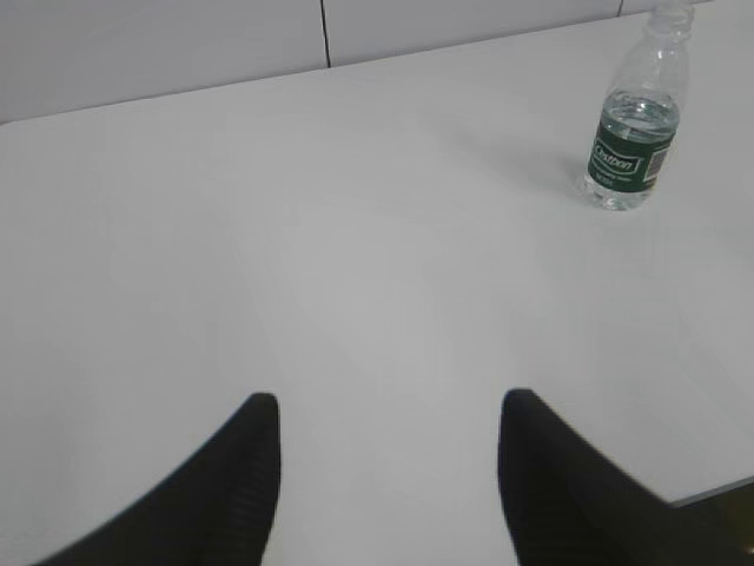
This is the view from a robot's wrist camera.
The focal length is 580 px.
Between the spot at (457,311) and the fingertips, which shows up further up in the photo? The spot at (457,311).
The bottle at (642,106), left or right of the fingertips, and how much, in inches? right 8.0
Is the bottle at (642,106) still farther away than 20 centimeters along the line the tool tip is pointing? Yes.
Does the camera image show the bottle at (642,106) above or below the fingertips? Above.
